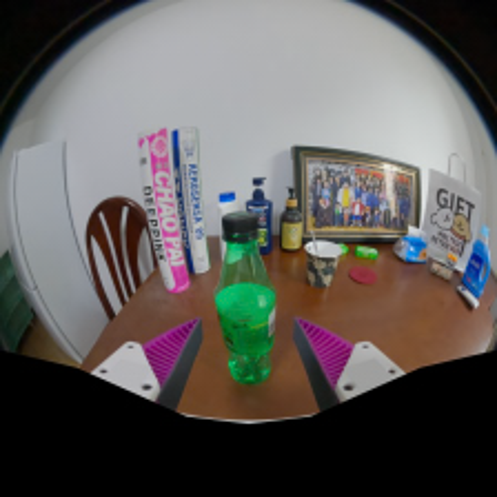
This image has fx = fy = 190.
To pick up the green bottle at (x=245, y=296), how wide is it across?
5.4cm.
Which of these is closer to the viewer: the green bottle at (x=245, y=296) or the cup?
The green bottle.
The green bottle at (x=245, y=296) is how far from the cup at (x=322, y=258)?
29.5cm.
